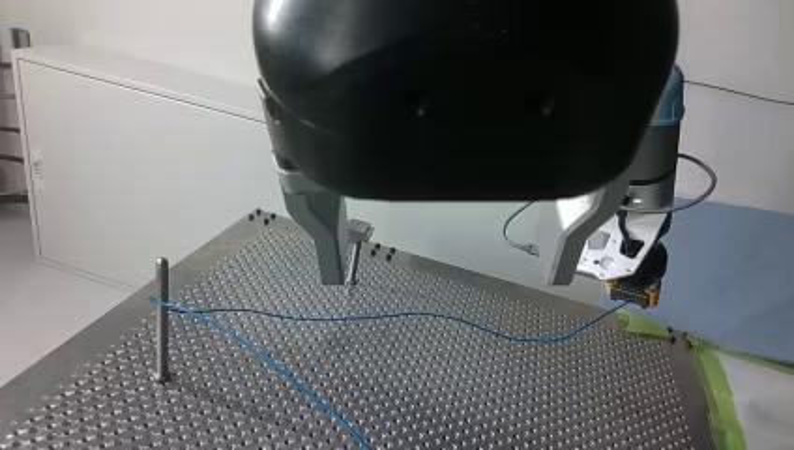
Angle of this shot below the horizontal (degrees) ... 24
